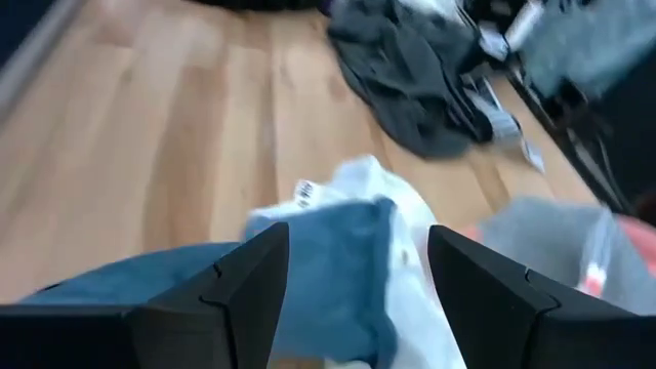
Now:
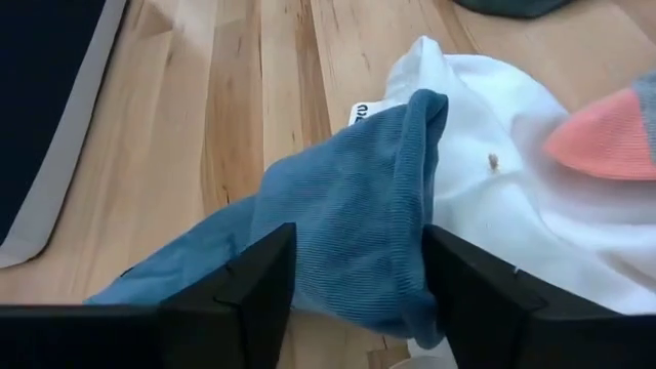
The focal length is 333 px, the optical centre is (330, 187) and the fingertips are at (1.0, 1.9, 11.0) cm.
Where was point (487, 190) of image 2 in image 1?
[399, 277]
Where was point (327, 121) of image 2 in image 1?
[276, 188]
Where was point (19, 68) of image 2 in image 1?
out of view
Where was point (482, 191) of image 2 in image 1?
[400, 275]
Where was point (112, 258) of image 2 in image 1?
[16, 264]
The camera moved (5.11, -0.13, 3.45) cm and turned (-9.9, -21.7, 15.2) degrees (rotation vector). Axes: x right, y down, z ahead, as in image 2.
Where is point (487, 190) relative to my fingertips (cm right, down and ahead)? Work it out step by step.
Match in image 1: (399, 277)
Lens distortion: small
Without the rotation = (399, 277) rotated by (9.9, 21.7, -15.2) degrees = (562, 185)
Shift in x = 562 - 487 = 75 px
Pixels from centre = 562 - 330 = 232 px
Depth = (focal length · move right - pixels from centre · move ahead) / shift = (333 · 5.11 - 232 · 3.45) / 75 = (1701.63 - 800.4) / 75 = 901.23 / 75 = 12.0 cm
Right of the camera = (x - centre x) · depth / focal length = (487 - 330) · 12.0 / 333 = 5.7 cm
Down from the camera = (y - centre y) · depth / focal length = (190 - 187) · 12.0 / 333 = 0.1 cm
From the fingertips = (right, down, depth) - fingertips = (5.7, 0.1, 12.0) - (1.0, 1.9, 11.0) = (4.7, -1.8, 1.0) cm
Between the fingers? no
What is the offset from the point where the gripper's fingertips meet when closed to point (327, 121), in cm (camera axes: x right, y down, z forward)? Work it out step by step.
Match in image 1: (276, 188)
Lens distortion: small
Without the rotation = (276, 188) rotated by (9.9, 21.7, -15.2) degrees = (397, 127)
Shift in x = 397 - 327 = 70 px
Pixels from centre = 397 - 330 = 67 px
Depth = (focal length · move right - pixels from centre · move ahead) / shift = (333 · 5.11 - 67 · 3.45) / 70 = (1701.63 - 231.15) / 70 = 1470.48 / 70 = 21.0 cm
Right of the camera = (x - centre x) · depth / focal length = (327 - 330) · 21.0 / 333 = -0.2 cm
Down from the camera = (y - centre y) · depth / focal length = (121 - 187) · 21.0 / 333 = -4.2 cm
From the fingertips = (right, down, depth) - fingertips = (-0.2, -4.2, 21.0) - (1.0, 1.9, 11.0) = (-1.2, -6.1, 10.0) cm
Between the fingers? no
